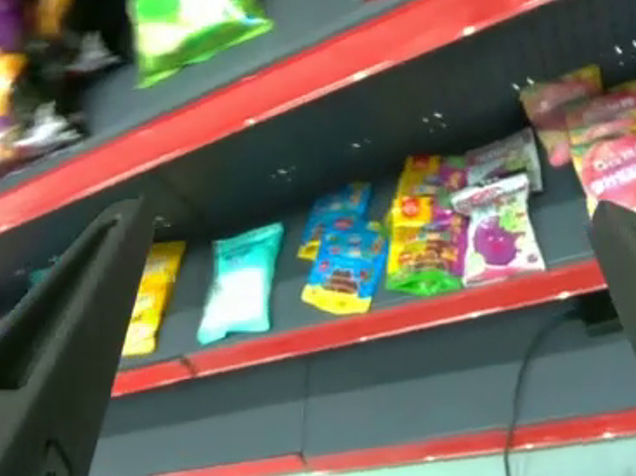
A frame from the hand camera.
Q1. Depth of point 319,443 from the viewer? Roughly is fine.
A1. 1.15 m, roughly.

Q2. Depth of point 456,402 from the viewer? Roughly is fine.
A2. 1.06 m, roughly.

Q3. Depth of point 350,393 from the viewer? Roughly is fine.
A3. 1.17 m, roughly.

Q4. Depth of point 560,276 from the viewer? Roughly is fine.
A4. 0.71 m, roughly.

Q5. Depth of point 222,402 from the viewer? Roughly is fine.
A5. 1.31 m, roughly.

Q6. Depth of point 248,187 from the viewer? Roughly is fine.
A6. 1.02 m, roughly.

